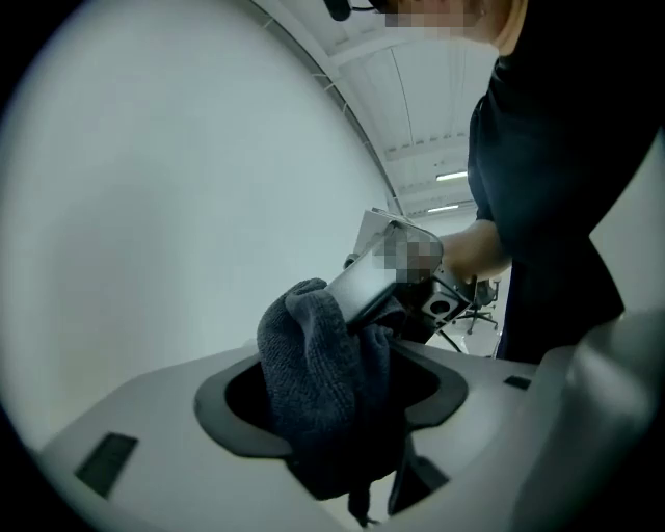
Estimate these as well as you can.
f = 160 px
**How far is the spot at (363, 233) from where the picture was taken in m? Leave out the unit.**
0.177

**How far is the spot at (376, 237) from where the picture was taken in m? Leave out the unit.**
0.166

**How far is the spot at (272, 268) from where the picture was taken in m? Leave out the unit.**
0.440

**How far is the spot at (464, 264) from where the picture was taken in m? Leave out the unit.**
0.169

